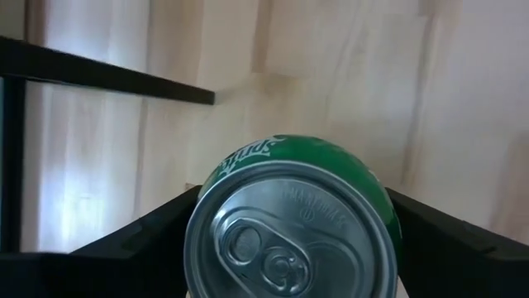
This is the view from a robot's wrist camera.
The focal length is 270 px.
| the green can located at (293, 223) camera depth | 7.4 centimetres |
